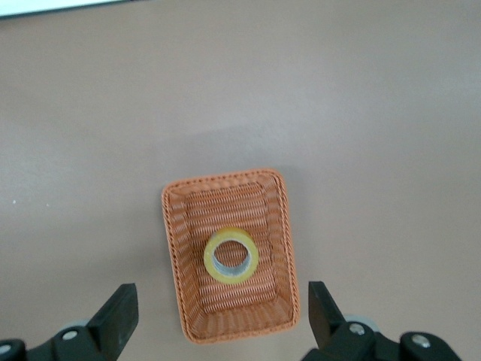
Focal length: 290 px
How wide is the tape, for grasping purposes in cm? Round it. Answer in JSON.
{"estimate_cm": 11}
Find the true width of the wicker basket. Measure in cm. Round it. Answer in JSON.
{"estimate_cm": 24}
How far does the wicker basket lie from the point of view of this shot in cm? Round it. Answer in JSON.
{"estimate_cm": 63}
